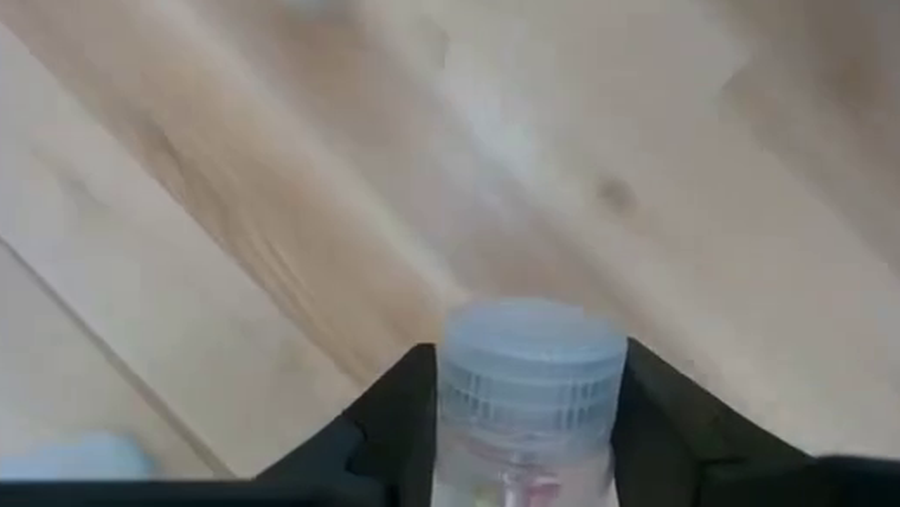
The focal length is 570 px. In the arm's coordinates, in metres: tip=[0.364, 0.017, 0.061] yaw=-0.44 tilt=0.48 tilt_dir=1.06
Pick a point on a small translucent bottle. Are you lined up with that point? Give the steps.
Small translucent bottle: pixel (527, 412)
Where the gripper would land: (503, 372)
Gap right in the image ≈ 0.002 m
Gap up in the image ≈ -0.006 m
Image right, in the arm's axes = (cos(yaw), sin(yaw)) = (cos(-0.44), sin(-0.44)) = (0.905, -0.426)
Image up, in the arm's axes = (-sin(yaw), cos(yaw)) = (0.426, 0.905)
Move = gap right * image right + gap up * image up = 0.002 * (0.905, -0.426) + (-0.006) * (0.426, 0.905) = (-0.001, -0.006) m
Goal = tip + move = (0.364, 0.017) + (-0.001, -0.006) = (0.363, 0.011) m
Distance to move = sqrt((-0.001)^2 + (-0.006)^2) = 0.006 m
Lined up (within 0.02 m)? 0.006 < 0.02, so yes
